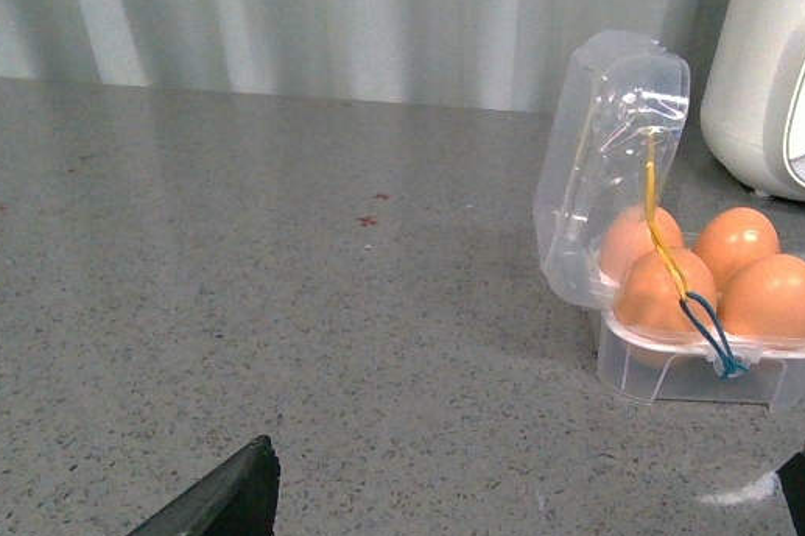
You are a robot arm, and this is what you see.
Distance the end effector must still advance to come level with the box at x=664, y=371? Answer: 5.4 in
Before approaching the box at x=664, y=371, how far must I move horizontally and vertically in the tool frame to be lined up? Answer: right: 2.8 in, then down: 3.0 in
